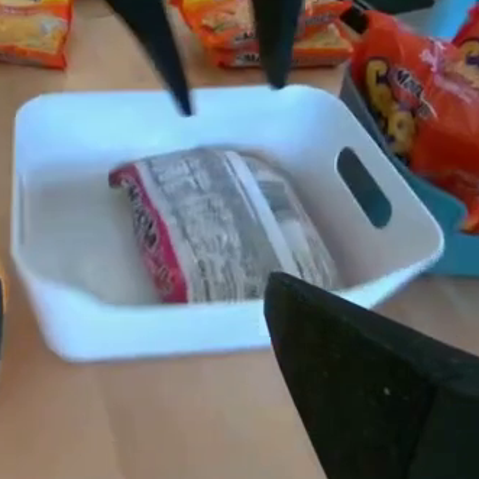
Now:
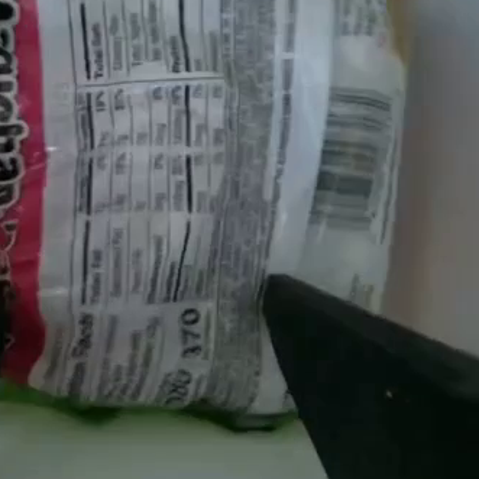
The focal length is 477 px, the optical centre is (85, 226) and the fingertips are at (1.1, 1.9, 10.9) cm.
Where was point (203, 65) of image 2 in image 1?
[210, 192]
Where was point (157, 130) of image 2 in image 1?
[202, 210]
